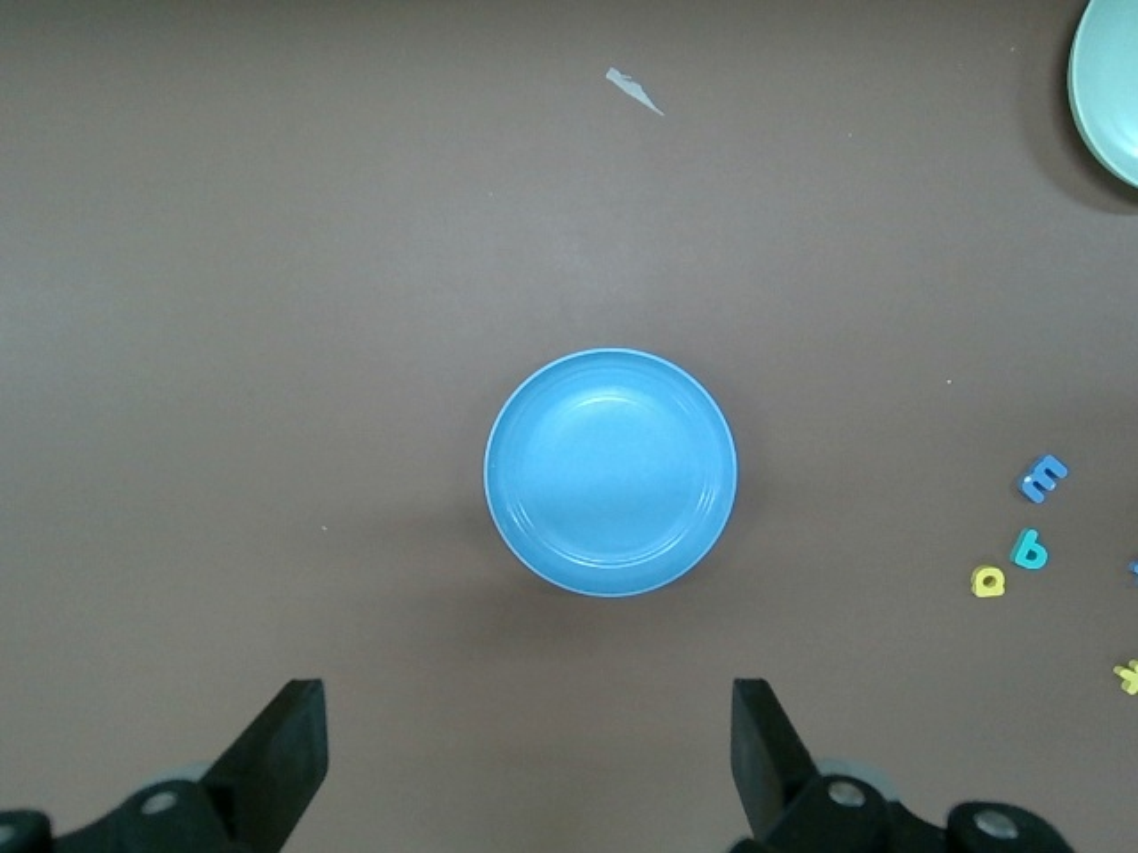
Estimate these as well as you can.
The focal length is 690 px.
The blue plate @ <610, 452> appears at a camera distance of 55.9 cm.
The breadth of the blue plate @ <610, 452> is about 19.7 cm.
